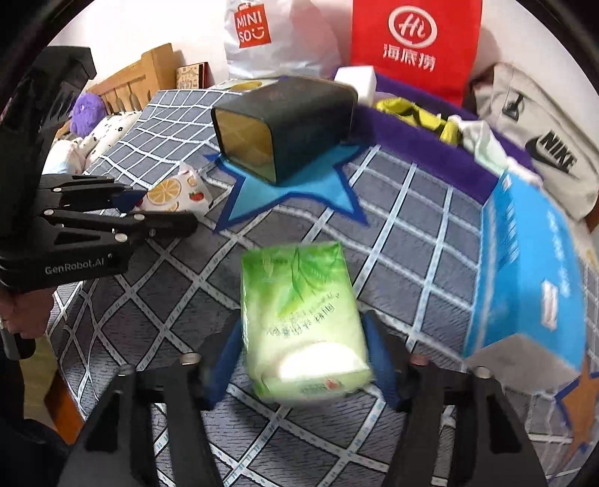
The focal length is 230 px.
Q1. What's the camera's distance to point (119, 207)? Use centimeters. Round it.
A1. I'd say 13 cm.

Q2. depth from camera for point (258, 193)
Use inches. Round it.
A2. Estimated at 7 in.

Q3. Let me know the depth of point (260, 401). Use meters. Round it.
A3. Point (260, 401) sits about 0.10 m away.

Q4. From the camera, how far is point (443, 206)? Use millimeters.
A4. I'd say 176 mm.

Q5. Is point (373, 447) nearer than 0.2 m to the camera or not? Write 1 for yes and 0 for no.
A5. 1

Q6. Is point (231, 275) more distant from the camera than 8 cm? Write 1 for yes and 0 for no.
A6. 1

